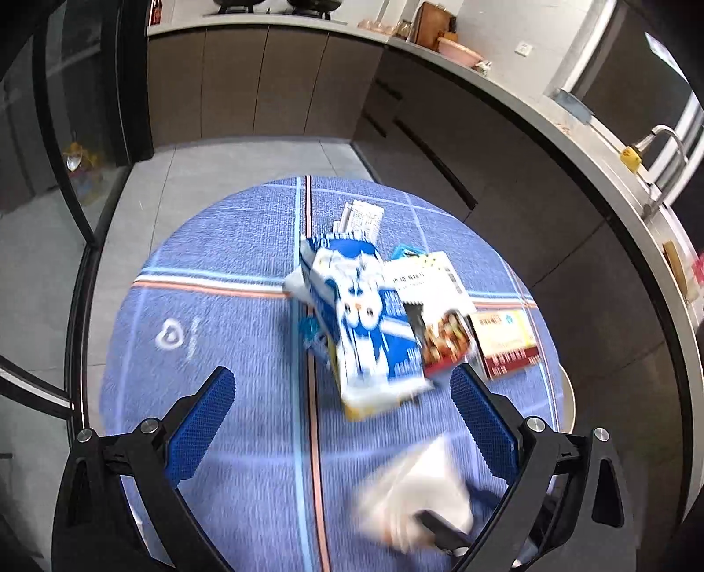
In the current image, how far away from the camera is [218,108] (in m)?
1.07

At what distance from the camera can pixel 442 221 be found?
388 millimetres

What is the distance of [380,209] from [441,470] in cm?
25.4

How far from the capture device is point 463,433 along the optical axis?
22.3 cm

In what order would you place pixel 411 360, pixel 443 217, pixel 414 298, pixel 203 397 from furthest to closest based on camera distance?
1. pixel 443 217
2. pixel 414 298
3. pixel 411 360
4. pixel 203 397

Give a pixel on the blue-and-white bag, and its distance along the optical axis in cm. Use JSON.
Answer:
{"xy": [365, 317], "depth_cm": 18.4}

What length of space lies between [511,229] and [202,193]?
1236 millimetres

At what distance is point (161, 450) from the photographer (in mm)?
57

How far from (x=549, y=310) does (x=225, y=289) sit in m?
0.78

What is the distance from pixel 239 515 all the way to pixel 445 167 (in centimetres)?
110.2

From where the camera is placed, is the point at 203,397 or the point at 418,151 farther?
the point at 418,151

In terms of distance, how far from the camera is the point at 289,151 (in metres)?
1.36

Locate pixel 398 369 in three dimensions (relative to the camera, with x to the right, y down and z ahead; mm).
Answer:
(36, 50, 175)

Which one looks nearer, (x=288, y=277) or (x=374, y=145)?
(x=288, y=277)

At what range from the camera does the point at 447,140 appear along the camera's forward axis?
0.85m

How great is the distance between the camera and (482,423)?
0.08 m

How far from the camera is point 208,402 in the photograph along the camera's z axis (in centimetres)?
8.6

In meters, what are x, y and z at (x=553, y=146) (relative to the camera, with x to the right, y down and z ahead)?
(0.561, -0.401, 0.482)
